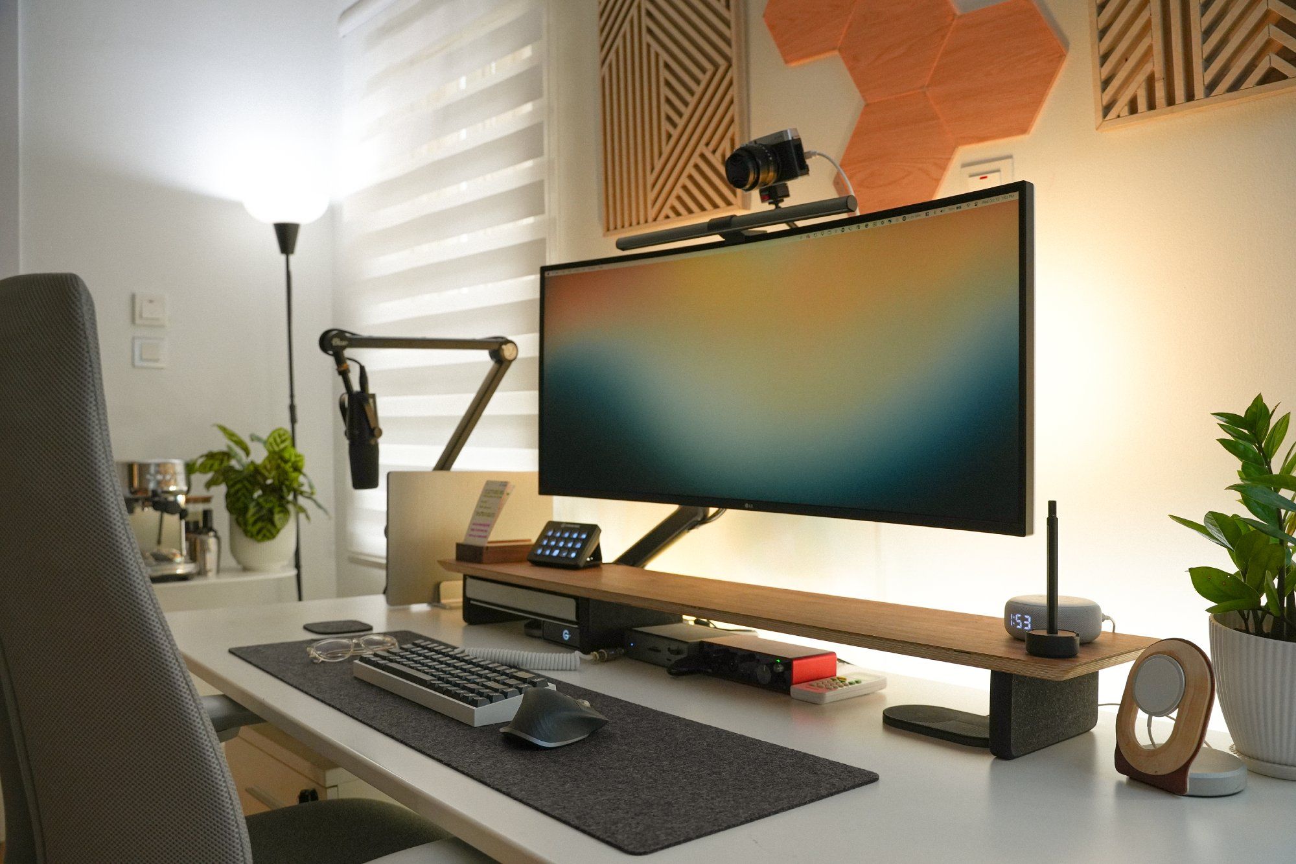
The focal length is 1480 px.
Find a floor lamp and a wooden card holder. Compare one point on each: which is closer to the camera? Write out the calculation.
Floor lamp: at (286, 238), depth ~ 368.3 cm
Wooden card holder: at (494, 551), depth ~ 243.3 cm
Comparison: 243.3 < 368.3
Closer: wooden card holder
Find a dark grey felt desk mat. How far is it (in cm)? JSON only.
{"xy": [597, 770], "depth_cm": 163.2}
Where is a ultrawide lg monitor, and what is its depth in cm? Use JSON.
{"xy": [803, 370], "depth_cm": 204.3}
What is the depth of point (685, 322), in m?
2.214
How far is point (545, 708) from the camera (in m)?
1.707
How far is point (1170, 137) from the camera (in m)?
1.946
